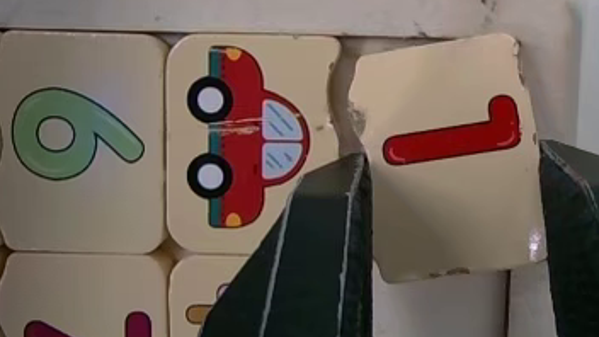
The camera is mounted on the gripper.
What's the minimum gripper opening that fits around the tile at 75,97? ~26 millimetres.
